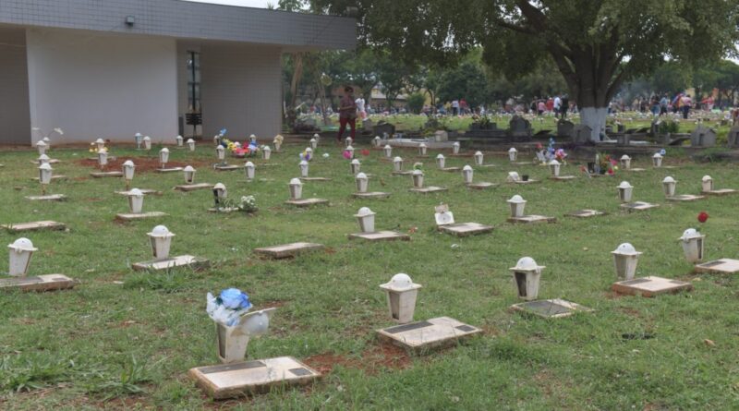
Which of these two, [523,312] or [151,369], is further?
[523,312]

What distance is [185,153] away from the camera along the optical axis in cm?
1658

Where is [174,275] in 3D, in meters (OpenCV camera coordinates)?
(-1.50, 0.54, 5.55)

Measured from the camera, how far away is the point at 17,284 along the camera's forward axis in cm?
511

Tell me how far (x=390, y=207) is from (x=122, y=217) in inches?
132

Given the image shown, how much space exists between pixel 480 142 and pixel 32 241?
16.5m

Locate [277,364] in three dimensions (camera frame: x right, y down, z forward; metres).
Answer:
(-0.47, 0.81, 3.68)

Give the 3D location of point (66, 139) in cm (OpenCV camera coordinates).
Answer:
(-796, -175, 1908)

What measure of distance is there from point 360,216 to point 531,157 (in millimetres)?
11050

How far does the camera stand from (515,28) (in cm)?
2042

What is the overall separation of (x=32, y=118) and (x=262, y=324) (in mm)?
16669

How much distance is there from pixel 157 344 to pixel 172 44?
1751 centimetres

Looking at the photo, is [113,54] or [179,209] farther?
[113,54]

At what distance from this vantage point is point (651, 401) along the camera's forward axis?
10.9 ft

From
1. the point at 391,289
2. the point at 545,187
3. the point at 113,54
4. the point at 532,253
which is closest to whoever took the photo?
the point at 391,289

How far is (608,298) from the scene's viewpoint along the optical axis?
16.7 ft

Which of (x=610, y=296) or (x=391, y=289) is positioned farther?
(x=610, y=296)

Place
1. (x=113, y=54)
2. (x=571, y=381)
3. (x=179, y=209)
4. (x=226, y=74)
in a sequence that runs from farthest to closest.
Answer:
1. (x=226, y=74)
2. (x=113, y=54)
3. (x=179, y=209)
4. (x=571, y=381)

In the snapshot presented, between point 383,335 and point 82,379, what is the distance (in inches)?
63.6

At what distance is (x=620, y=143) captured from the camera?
1984cm

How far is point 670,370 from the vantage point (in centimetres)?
363

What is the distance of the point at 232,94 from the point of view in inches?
960

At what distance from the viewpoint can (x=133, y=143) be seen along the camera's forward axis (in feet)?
63.8
